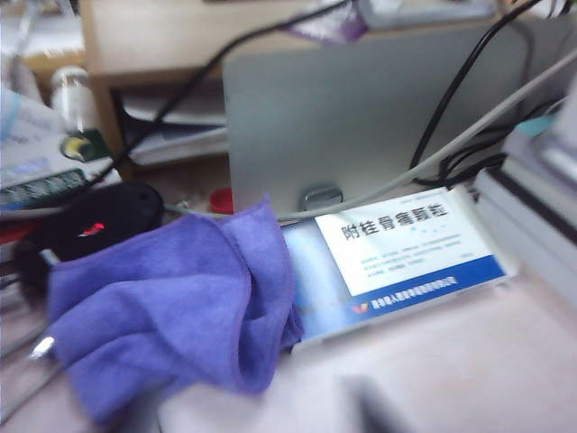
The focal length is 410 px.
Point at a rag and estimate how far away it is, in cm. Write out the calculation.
Position in the image: (172, 308)
Edges: (54, 339), (294, 289)
Apparent size = sqrt((294 - 54)^2 + (339 - 289)^2) = 245 px
Physical size: about 15.3 cm
Depth = focal length * physical size / apparent size = 410 * 15.3 / 245 = 25.6 cm
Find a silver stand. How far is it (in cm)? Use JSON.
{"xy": [361, 118], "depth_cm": 35.8}
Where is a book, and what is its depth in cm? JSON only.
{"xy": [406, 244], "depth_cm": 33.8}
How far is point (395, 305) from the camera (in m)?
0.30
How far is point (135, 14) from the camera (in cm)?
41.3
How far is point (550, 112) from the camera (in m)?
0.39
